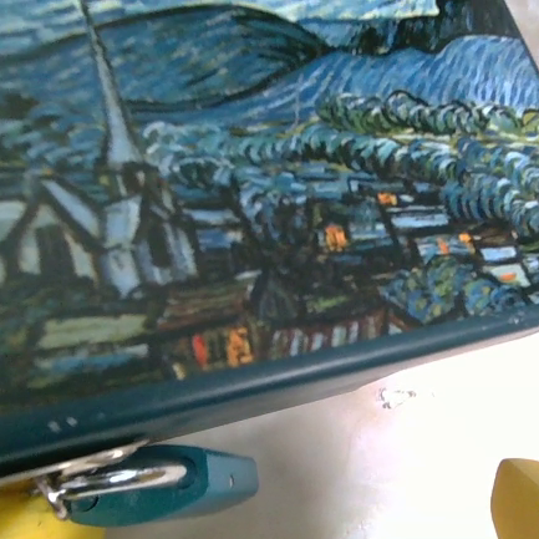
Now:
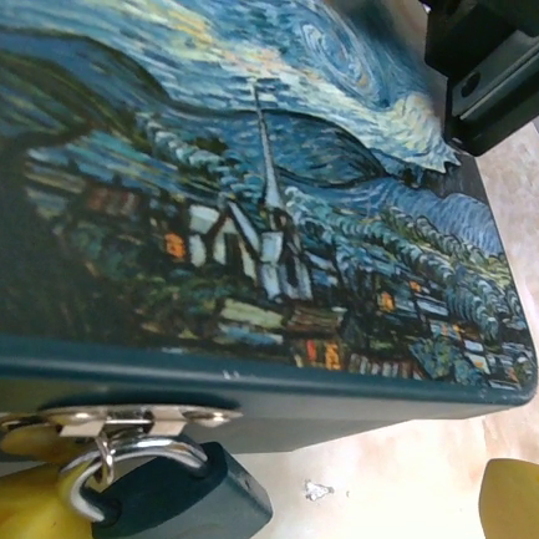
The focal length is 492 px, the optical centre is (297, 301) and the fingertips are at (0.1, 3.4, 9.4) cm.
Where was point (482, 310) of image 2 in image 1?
[513, 196]
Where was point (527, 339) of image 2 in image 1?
out of view
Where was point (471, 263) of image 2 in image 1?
[490, 133]
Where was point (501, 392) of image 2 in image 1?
out of view
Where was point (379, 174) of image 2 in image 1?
[314, 55]
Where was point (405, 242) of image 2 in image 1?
[366, 139]
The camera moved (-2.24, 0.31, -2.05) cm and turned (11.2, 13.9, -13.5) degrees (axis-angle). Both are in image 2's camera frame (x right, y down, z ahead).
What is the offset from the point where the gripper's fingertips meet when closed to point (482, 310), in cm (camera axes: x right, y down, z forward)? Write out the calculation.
In image 1: (513, 196)
Lens distortion: small
Corrected for the turn = (513, 196) rotated by (-11.2, -13.9, 13.5) degrees = (387, 332)
Disparity in x = 387 - 482 = -95 px
Pixels from centre = 387 - 297 = 90 px
Depth = (focal length × move right - pixels from centre × move ahead) / disparity = (492 × (-2.24) - 90 × (-2.05)) / (-95) = (-1102.08 - (-184.5)) / (-95) = -917.58 / (-95) = 9.7 cm
Right of the camera = (x - centre x) × depth / focal length = (482 - 297) × 9.7 / 492 = 3.6 cm
Down from the camera = (y - centre y) × depth / focal length = (310 - 301) × 9.7 / 492 = 0.2 cm
From the fingertips = (right, down, depth) - fingertips = (3.6, 0.2, 9.7) - (0.1, 3.4, 9.4) = (3.5, -3.2, 0.3) cm
Would closing now pinch that exact spot? no
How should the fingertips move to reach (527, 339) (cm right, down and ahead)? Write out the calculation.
In image 1: out of view, so can't triangulate
Estimated depth ≈ 10.7 cm
Right of the camera = (x - centre x) × depth / focal length = (527 - 297) × 10.7 / 492 = 5.0 cm
Down from the camera = (y - centre y) × depth / focal length = (339 - 301) × 10.7 / 492 = 0.8 cm
From the fingertips = (right, down, depth) - fingertips = (5.0, 0.8, 10.7) - (0.1, 3.4, 9.4) = (4.9, -2.6, 1.3) cm
Would closing now pinch that exact spot? no
